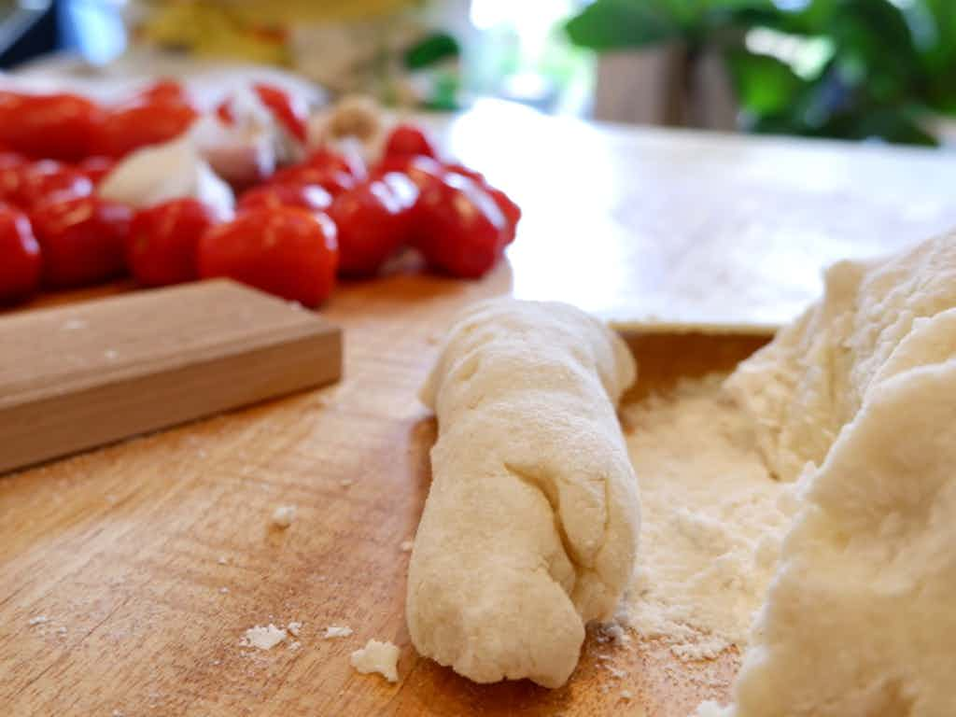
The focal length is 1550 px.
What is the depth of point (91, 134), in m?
0.653
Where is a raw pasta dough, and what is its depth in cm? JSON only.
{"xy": [524, 494], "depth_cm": 33.1}
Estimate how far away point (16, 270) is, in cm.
48.5
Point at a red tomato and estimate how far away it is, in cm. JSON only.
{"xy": [274, 252], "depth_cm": 48.8}
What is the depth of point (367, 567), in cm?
36.0
